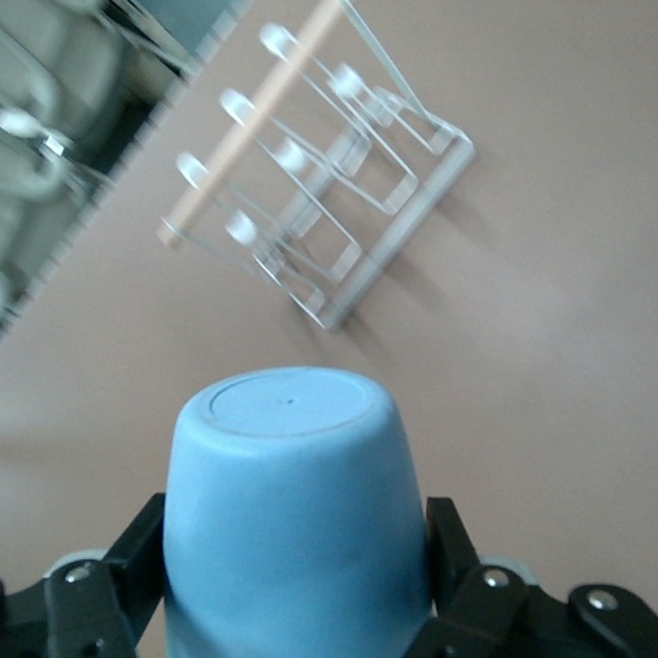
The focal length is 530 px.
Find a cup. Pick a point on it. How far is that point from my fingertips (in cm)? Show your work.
Where the fingertips would meet: pixel (302, 535), depth: about 16.4 cm
Cup: pixel (296, 531), depth: about 11.9 cm
Ahead = object depth - fingertip depth = 11.9 - 16.4 = -4.5 cm
Right of the fingertips: about 0.2 cm
Down from the fingertips: about -1.8 cm
Straight-line distance = sqrt(ahead^2 + right^2 + down^2) = sqrt((-4.5)^2 + 0.2^2 + (-1.8)^2) = 4.9 cm
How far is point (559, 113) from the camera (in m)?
0.465
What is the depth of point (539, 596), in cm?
11.3
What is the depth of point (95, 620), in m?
0.089
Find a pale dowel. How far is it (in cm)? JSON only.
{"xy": [318, 28], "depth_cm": 40.2}
